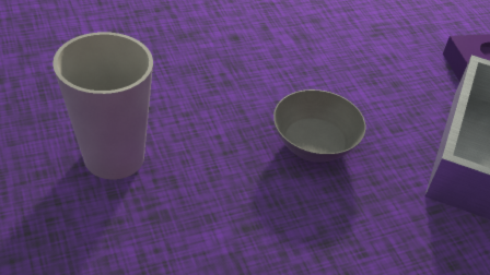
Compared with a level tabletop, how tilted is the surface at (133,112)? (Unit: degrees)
84
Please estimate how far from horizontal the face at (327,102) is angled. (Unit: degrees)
65
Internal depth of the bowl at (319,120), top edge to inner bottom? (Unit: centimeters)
2.4
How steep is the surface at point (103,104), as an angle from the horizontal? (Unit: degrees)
84
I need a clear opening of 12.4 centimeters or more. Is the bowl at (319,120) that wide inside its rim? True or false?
false
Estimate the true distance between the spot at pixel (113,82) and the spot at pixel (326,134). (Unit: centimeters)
19.6
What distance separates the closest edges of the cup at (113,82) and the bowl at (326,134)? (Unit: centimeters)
11.0
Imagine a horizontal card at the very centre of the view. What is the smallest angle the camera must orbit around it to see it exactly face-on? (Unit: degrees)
46
